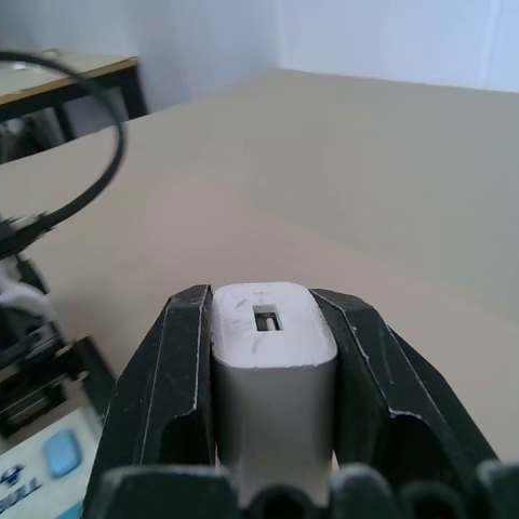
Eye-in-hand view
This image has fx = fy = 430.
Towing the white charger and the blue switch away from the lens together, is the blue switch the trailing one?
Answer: No
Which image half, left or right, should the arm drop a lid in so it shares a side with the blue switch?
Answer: Left
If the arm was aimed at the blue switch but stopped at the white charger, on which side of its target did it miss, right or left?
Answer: Right
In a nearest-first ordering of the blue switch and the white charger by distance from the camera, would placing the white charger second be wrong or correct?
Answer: Wrong
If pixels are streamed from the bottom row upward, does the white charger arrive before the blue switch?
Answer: No
